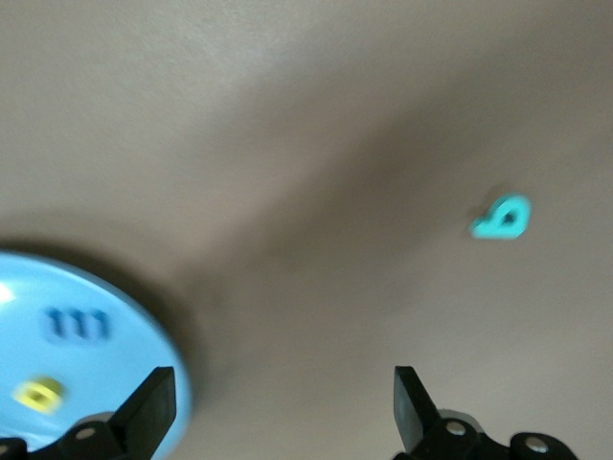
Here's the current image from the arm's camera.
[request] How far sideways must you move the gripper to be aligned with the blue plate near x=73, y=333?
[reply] left 14.7 centimeters
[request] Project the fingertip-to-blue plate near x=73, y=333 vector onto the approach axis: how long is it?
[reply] 8.0 centimeters
